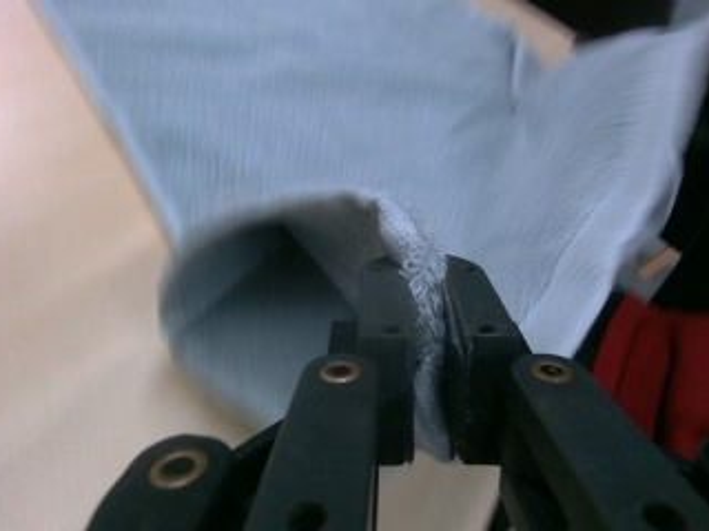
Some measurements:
(1) What distance is the spot at pixel (366, 100) from the camera at? Tell me briefly.
Solution: That's 28.2 cm.
(2) Camera-wise, the spot at pixel (156, 113) or the spot at pixel (258, 295), which is closer? Tell me briefly.
Solution: The closer one is the spot at pixel (258, 295).
(3) Report the depth value at the spot at pixel (118, 133). Tell me briefly.
Solution: It's about 20.5 cm away.
(4) Where along the depth axis is the spot at pixel (138, 259), counting from the camera? Tell me briefly.
Solution: It's roughly 17.8 cm from the lens.
